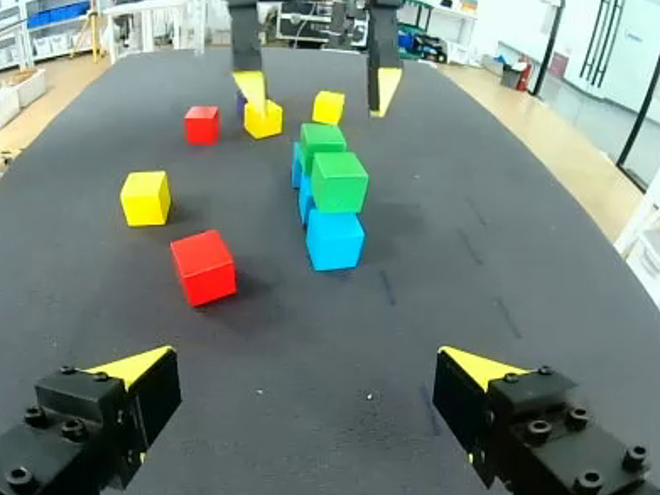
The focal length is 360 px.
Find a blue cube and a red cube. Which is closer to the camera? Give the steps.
Blue cube: at (333, 239), depth: about 22.3 cm
Red cube: at (201, 255), depth: about 19.7 cm
Comparison: 19.7 < 22.3
Closer to the camera: red cube
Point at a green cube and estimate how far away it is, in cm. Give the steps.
Location: (340, 179)
Opposite edges: (339, 152), (339, 212)
Span in the image = 212 - 152 = 60 px
Physical span: about 4.0 cm
Depth = focal length * physical span / span in the image = 360 * 4.0 / 60 = 24.0 cm
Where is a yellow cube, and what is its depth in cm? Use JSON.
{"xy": [146, 193], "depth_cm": 23.3}
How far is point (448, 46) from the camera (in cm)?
381.7
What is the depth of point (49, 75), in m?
2.757
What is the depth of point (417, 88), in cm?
57.4
